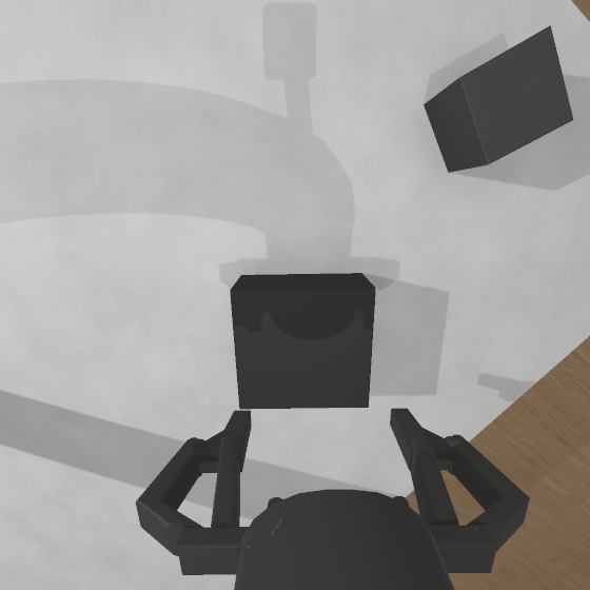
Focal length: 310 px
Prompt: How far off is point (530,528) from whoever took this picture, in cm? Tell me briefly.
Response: 122.9 centimetres.

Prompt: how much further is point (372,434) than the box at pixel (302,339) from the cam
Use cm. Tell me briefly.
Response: About 8.1 centimetres.

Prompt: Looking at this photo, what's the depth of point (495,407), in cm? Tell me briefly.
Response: Roughly 29.1 centimetres from the viewpoint.

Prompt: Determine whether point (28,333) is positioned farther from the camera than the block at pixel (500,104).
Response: yes

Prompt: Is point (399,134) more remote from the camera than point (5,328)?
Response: no

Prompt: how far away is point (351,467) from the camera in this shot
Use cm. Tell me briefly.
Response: 31.2 centimetres.

